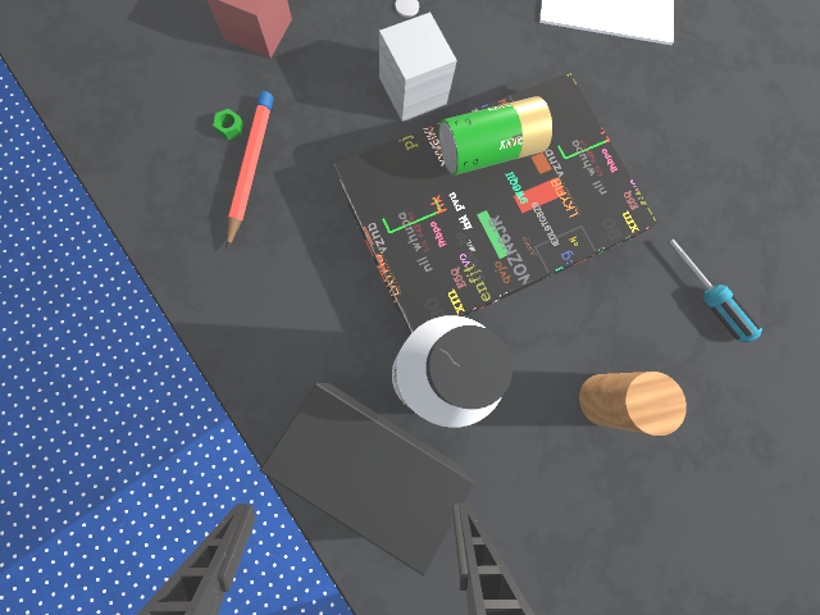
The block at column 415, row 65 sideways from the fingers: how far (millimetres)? Maybe 23 mm right.
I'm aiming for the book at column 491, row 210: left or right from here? That's right.
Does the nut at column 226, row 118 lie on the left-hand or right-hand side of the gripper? Left, as far as I can tell.
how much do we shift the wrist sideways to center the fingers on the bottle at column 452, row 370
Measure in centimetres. 3.2 cm right, approximately.
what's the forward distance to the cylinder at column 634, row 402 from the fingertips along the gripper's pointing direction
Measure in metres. 0.094 m ahead.
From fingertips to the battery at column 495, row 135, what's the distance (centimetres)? Distance is 21.2 cm.
